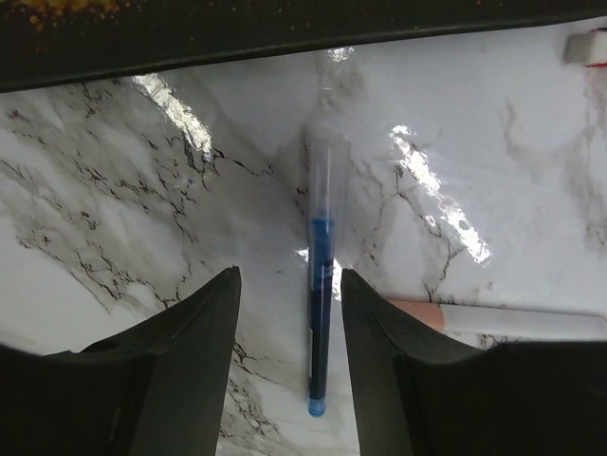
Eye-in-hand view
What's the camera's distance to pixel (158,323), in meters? Estimated at 0.091 meters.
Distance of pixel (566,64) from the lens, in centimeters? That's 13.4 centimeters.
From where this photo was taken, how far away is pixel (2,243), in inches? Maybe 6.0 inches.
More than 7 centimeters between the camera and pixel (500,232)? yes
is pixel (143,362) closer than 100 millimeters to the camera yes
